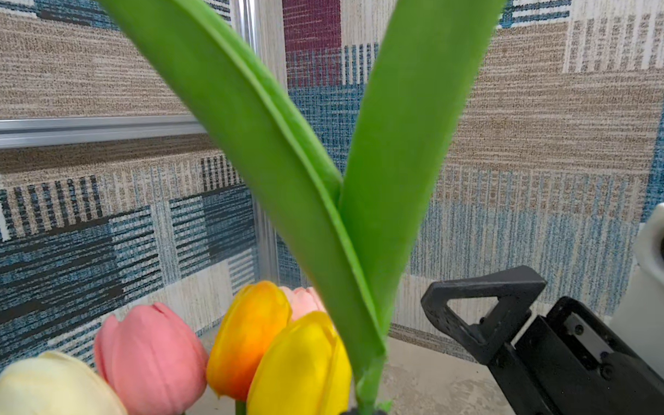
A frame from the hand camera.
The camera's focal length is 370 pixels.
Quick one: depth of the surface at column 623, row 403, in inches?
The surface at column 623, row 403 sits about 6.3in away.
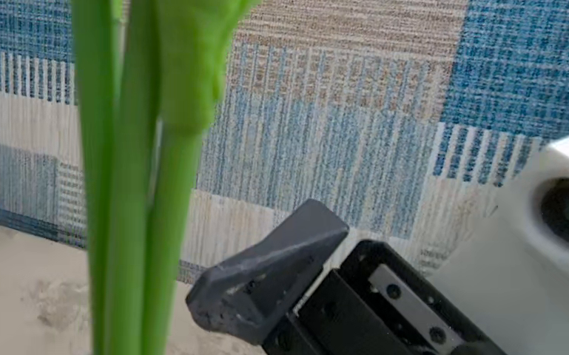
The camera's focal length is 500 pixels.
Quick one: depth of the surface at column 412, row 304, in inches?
The surface at column 412, row 304 sits about 9.2in away.
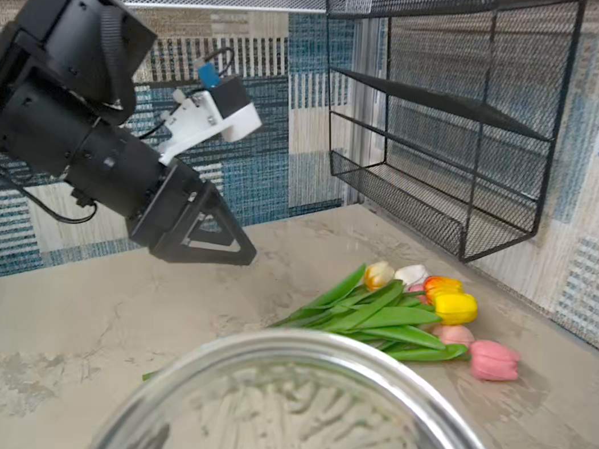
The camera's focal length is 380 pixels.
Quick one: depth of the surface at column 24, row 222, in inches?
The surface at column 24, row 222 sits about 24.4in away.
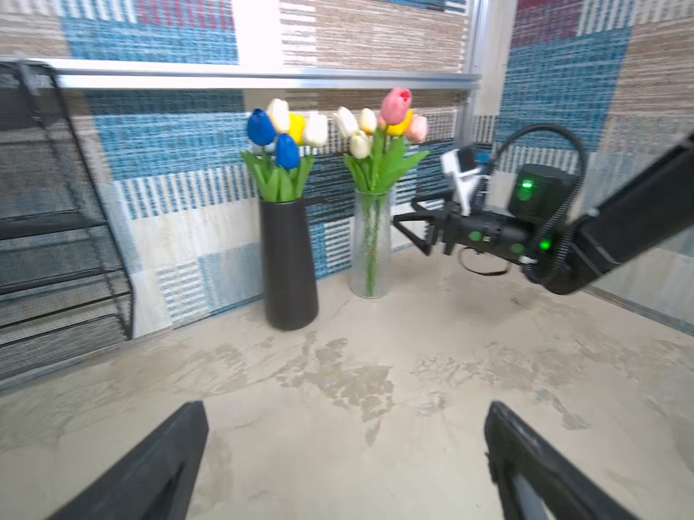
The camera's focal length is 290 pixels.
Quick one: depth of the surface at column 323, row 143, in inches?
The surface at column 323, row 143 sits about 16.4in away.
